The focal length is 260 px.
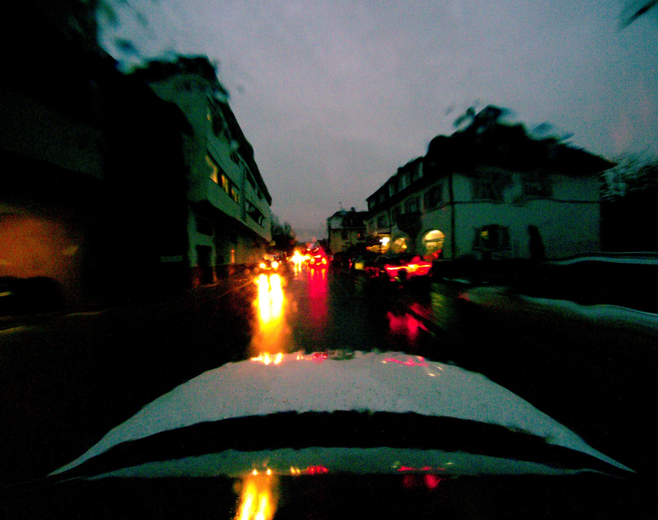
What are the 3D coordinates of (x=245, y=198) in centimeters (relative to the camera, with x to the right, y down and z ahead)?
(-725, -526, 2226)

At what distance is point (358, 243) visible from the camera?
50.9 m

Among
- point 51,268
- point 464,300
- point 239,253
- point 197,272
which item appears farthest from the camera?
point 239,253

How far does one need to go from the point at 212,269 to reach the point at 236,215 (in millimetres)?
4726

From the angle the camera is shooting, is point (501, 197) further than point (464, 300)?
Yes

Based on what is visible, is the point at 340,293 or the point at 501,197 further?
the point at 501,197

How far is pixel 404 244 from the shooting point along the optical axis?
83.0ft

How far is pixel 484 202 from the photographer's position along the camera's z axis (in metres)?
17.9

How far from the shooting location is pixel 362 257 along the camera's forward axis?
1915cm

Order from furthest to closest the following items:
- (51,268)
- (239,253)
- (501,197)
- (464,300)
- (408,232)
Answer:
(408,232), (239,253), (501,197), (51,268), (464,300)

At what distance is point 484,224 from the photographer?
18.0 m

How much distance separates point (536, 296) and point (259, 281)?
2255 cm

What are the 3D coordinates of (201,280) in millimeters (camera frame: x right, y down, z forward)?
(-7237, 1150, 14625)

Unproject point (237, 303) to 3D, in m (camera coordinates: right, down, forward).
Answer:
(-7.08, 3.26, 19.88)

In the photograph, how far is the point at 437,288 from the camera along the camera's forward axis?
388 inches

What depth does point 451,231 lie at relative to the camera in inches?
722

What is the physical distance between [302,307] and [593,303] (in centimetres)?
610

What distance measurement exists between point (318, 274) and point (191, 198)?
2073cm

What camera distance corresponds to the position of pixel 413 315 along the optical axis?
6.31 meters

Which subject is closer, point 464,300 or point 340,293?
point 464,300

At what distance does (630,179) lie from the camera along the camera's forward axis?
23657mm

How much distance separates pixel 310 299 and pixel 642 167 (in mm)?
32080

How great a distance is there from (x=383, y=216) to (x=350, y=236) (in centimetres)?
1919
